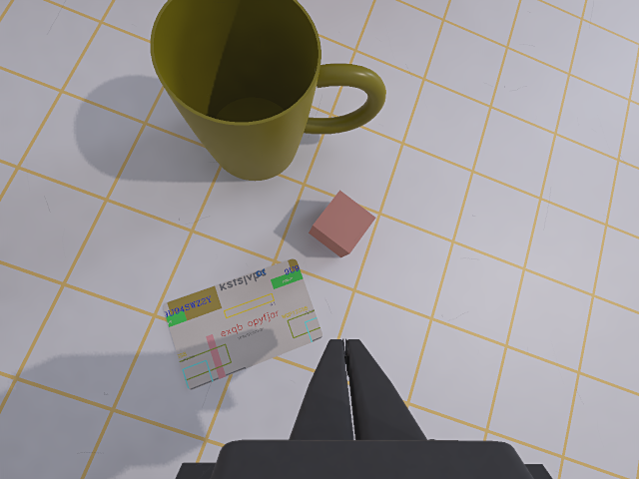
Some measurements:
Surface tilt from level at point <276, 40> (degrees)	87°
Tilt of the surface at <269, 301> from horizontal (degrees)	0°
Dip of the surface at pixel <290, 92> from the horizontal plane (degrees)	85°
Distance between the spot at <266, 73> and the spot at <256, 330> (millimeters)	159 mm
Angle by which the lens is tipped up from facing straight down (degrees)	11°
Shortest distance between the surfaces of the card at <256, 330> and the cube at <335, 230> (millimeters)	19 mm
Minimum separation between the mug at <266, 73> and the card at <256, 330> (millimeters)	56 mm
